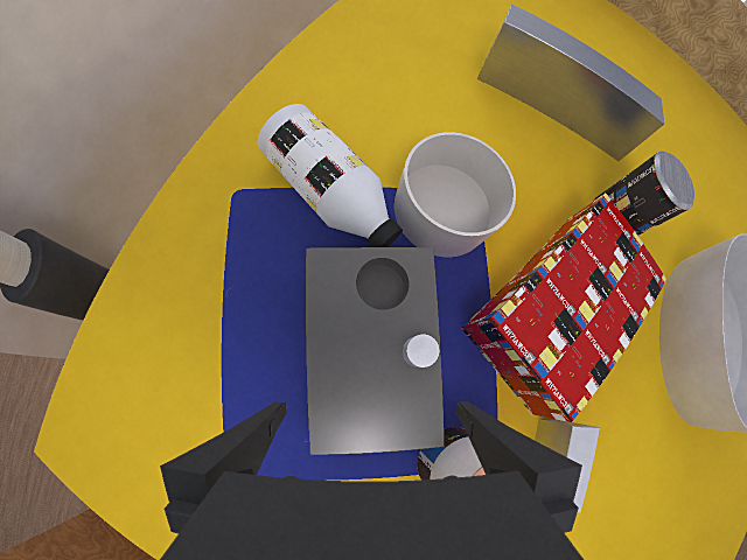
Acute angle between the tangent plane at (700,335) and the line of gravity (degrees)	1
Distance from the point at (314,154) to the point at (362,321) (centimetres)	14
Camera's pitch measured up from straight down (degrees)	14
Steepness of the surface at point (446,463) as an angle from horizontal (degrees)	90
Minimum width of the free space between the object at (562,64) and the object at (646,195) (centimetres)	7
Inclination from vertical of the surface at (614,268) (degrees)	90
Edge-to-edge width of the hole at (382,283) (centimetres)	4
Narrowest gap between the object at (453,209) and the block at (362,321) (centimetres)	2
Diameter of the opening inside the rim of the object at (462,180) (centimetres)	10
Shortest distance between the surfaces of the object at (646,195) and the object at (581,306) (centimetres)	2
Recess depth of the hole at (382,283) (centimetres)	2
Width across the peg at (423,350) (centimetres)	2
